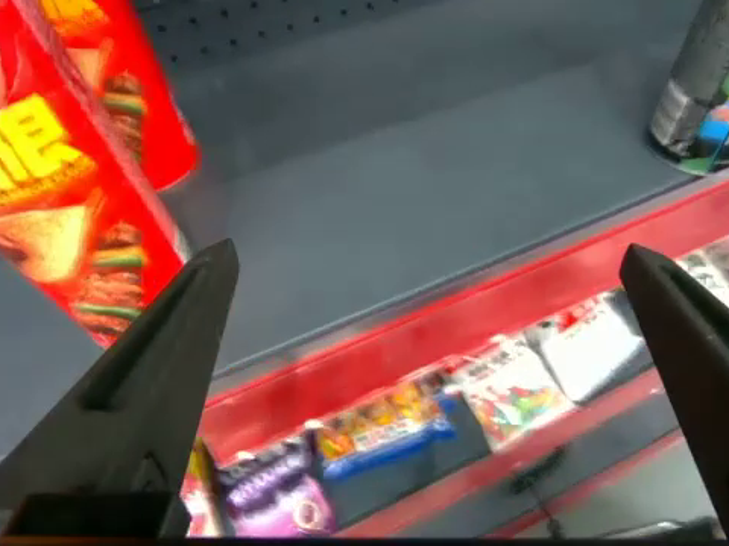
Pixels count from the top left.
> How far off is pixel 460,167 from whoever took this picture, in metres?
0.327 metres.
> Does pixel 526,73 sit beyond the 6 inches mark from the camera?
Yes.
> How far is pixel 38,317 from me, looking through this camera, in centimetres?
28.9 centimetres.
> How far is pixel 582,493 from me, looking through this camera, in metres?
0.972 metres.
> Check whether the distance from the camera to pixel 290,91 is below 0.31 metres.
No.
